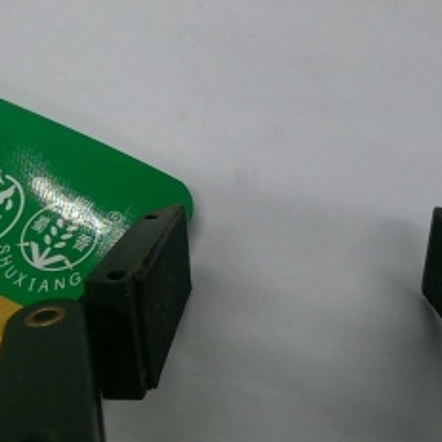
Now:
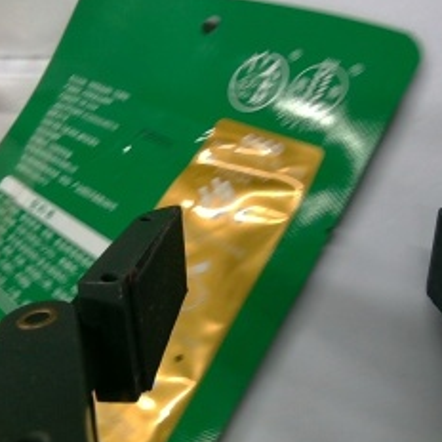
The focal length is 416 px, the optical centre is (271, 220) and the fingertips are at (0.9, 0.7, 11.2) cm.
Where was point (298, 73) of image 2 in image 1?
[37, 208]
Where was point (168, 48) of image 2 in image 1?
out of view
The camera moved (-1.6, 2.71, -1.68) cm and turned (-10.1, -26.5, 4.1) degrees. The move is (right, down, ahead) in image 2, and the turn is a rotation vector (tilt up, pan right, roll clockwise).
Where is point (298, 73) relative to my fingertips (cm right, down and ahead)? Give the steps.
In image 1: (37, 208)
Lens distortion: small
Corrected for the turn = (37, 208) rotated by (10.1, 26.5, -4.1) degrees = (246, 147)
Shift in y = 147 - 73 = 74 px
Pixels from centre = 147 - 220 = -73 px
Depth = (focal length * move down - pixels from centre * move ahead) / shift = (416 * 2.71 - (-73) * (-1.68)) / 74 = (1127.36 - 122.64) / 74 = 1004.72 / 74 = 13.6 cm
Right of the camera = (x - centre x) * depth / focal length = (298 - 271) * 13.6 / 416 = 0.9 cm
Down from the camera = (y - centre y) * depth / focal length = (73 - 220) * 13.6 / 416 = -4.8 cm
From the fingertips = (right, down, depth) - fingertips = (0.9, -4.8, 13.6) - (0.9, 0.7, 11.2) = (0.0, -5.5, 2.4) cm
Between the fingers? no
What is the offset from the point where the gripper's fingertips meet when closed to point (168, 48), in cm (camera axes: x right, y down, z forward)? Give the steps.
In image 1: out of view, so can't triangulate
Depth ≈ 16.2 cm
Right of the camera = (x - centre x) * depth / focal length = (168 - 271) * 16.2 / 416 = -4.0 cm
Down from the camera = (y - centre y) * depth / focal length = (48 - 220) * 16.2 / 416 = -6.7 cm
From the fingertips = (right, down, depth) - fingertips = (-4.0, -6.7, 16.2) - (0.9, 0.7, 11.2) = (-4.9, -7.4, 5.0) cm
Between the fingers? no
